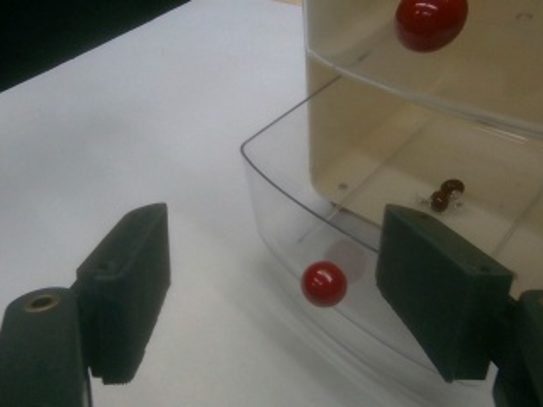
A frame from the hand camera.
How far apart, point to point, are the spot at (48, 109) and the spot at (428, 373)?
Options: 200 mm | 821 mm | 1665 mm | 405 mm
-> 405 mm
camera to the spot at (180, 39) distance pls
Options: 249 mm | 137 mm | 450 mm | 815 mm
-> 450 mm
Are the camera and the spot at (48, 109) separated by more than 500 mm?
Options: No | Yes
-> No
quick check: the spot at (428, 373) or the spot at (396, 202) closer to cam?
Options: the spot at (428, 373) | the spot at (396, 202)
-> the spot at (428, 373)
